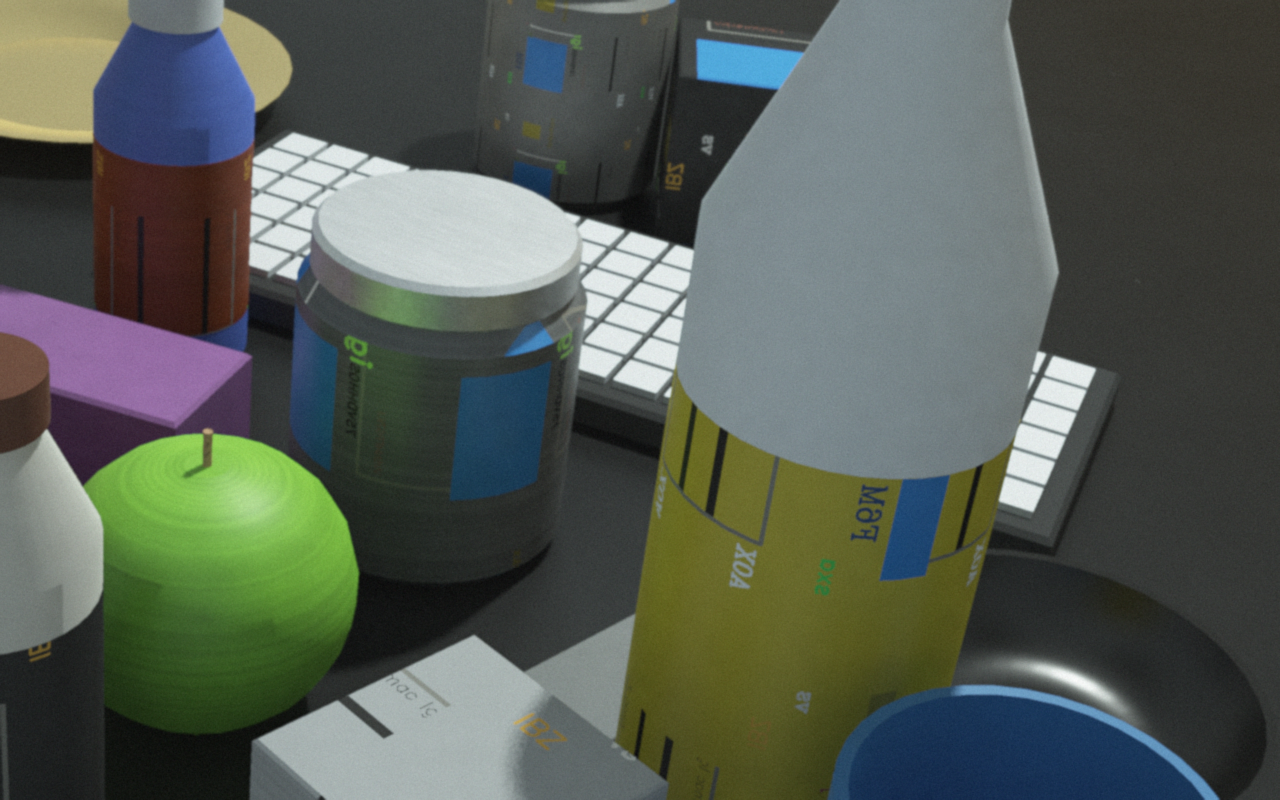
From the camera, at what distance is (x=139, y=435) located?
2.013ft

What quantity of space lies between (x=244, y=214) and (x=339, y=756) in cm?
31.6

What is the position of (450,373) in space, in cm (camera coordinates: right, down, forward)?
(-5.3, -0.7, 56.9)

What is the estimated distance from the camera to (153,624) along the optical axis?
0.50 metres

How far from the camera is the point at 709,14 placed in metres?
1.08

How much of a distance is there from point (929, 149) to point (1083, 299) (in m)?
0.47

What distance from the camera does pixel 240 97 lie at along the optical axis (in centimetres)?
66.7

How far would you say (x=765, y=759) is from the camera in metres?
0.45

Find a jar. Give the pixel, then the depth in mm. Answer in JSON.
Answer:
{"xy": [438, 371], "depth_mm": 568}

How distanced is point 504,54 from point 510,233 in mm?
250

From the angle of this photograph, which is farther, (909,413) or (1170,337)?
(1170,337)

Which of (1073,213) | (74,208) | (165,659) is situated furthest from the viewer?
(1073,213)

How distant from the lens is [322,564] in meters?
0.52

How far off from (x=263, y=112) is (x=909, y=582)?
544 mm

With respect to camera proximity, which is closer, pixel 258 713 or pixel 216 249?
pixel 258 713

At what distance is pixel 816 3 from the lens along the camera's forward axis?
3.673ft

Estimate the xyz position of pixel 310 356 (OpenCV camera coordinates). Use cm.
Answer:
(-9.5, -1.3, 58.7)

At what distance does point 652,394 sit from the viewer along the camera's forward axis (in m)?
0.70
